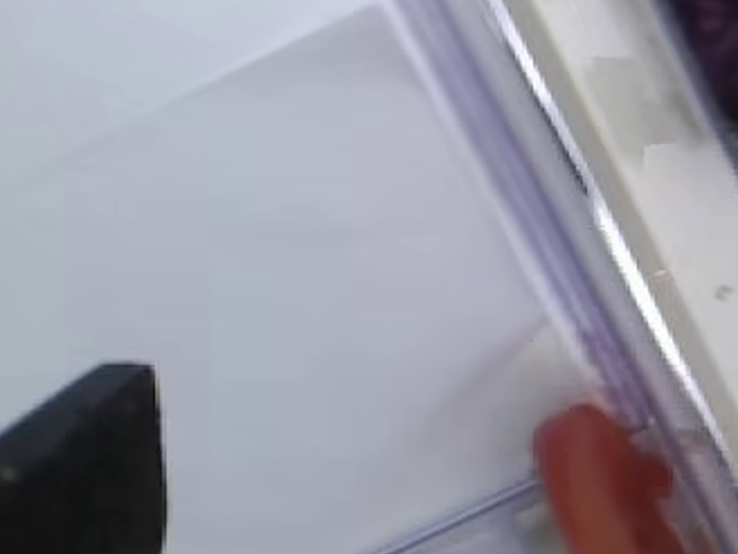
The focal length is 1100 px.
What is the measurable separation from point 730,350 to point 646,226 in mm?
39

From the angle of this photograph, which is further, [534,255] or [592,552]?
[534,255]

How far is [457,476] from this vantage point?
0.969 feet

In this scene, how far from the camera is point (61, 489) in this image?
10.2 centimetres

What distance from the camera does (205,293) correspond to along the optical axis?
29.0cm

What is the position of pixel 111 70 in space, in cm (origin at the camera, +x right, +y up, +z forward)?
(-6.3, 5.1, 27.8)

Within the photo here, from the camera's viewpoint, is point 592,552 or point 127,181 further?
point 127,181

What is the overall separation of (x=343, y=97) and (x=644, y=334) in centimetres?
9.7

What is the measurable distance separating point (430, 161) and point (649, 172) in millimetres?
55

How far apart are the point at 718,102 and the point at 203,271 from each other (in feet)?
0.44

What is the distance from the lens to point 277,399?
29.5 centimetres

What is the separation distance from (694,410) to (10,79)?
18.9cm

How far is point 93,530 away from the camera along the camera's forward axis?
0.357ft

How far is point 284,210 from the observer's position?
0.925ft

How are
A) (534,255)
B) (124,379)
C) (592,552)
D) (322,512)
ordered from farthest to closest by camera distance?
(322,512) → (534,255) → (592,552) → (124,379)

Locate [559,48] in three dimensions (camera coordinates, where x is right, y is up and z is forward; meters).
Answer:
(0.046, 0.056, 0.263)

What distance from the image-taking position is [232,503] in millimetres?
304

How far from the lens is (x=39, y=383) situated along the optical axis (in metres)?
0.30

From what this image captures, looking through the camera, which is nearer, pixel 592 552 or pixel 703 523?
pixel 592 552

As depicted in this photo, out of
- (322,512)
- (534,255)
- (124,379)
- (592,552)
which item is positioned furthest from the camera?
(322,512)

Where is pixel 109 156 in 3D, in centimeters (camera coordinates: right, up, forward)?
(-6.4, 3.0, 28.3)

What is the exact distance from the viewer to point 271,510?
0.30 m

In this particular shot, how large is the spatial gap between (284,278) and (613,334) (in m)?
0.09
